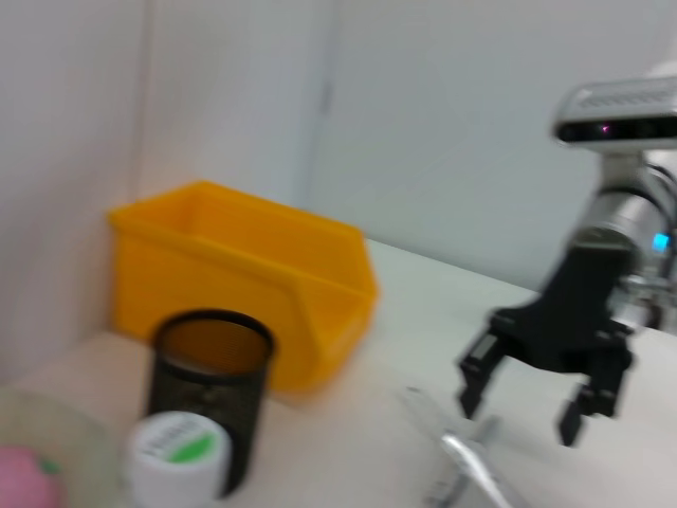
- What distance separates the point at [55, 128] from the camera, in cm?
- roughly 46.8cm
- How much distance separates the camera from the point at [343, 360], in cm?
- roughly 62.4cm
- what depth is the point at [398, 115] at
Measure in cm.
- roughly 88.3cm
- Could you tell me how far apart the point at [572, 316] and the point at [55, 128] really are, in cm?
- roughly 38.1cm
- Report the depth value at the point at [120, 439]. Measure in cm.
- roughly 47.1cm
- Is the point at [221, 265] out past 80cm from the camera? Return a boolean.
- false
